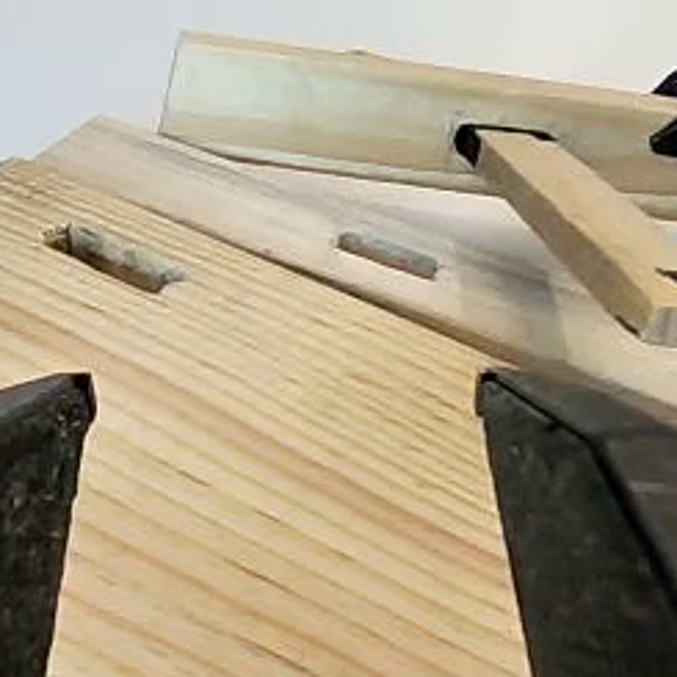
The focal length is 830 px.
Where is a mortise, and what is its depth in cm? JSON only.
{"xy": [84, 244], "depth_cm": 23.6}
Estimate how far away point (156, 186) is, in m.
0.257
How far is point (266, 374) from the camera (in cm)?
20.3
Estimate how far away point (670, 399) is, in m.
0.222
